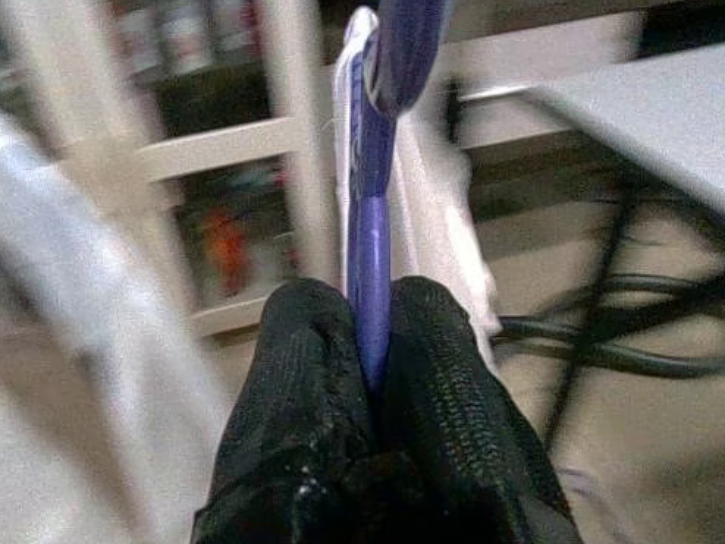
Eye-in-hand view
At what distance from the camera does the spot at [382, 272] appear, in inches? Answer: It's roughly 3.1 inches from the lens.
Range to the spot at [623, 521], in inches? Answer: Close to 36.9 inches.
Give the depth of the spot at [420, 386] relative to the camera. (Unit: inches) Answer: The spot at [420, 386] sits about 2.6 inches away.
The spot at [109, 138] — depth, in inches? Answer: That's 36.1 inches.
